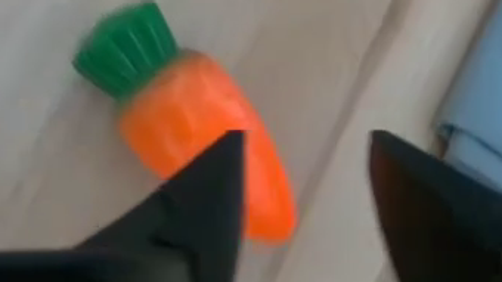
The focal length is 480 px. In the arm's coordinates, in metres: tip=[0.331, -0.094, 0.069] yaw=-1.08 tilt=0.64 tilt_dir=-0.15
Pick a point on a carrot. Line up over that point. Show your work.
Carrot: pixel (177, 95)
Spot straight below the gripper: (208, 152)
Offset right in the image: about -0.019 m
Offset up in the image: about 0.018 m
Image right, in the arm's axes = (cos(yaw), sin(yaw)) = (cos(-1.08), sin(-1.08)) = (0.471, -0.882)
Image up, in the arm's axes = (-sin(yaw), cos(yaw)) = (0.882, 0.471)
Move = offset right * image right + offset up * image up = -0.019 * (0.471, -0.882) + 0.018 * (0.882, 0.471) = (0.007, 0.025) m
Target = tip + move = (0.331, -0.094) + (0.007, 0.025) = (0.338, -0.069) m
Length of the move = sqrt(0.007^2 + 0.025^2) = 0.026 m
Lined up to begin with (within 0.02 m)? 0.026 >= 0.02, so no
